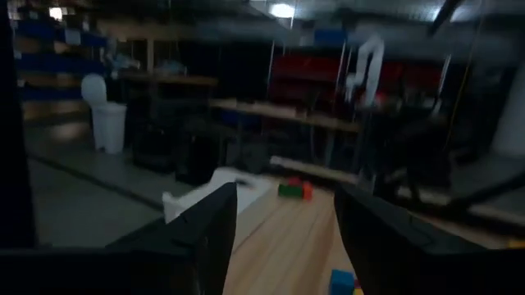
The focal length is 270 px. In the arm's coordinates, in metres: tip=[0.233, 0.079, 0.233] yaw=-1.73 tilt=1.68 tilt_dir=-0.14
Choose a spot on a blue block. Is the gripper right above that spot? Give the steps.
Blue block: pixel (341, 279)
Where the gripper would land: below the image
Error right in the image ≈ 0.128 m
Error up in the image ≈ 0.225 m
Image right, in the arm's axes = (cos(yaw), sin(yaw)) = (cos(-1.73), sin(-1.73)) = (-0.159, -0.987)
Image up, in the arm's axes = (-sin(yaw), cos(yaw)) = (0.987, -0.159)
Move = error right × image right + error up × image up = 0.128 × (-0.159, -0.987) + 0.225 × (0.987, -0.159) = (0.202, -0.162) m
Target = tip + move = (0.233, 0.079) + (0.202, -0.162) = (0.435, -0.083) m
Distance to move = √(0.202² + (-0.162)²) = 0.259 m
Lined up (within 0.02 m)? 0.259 ≥ 0.02, so no
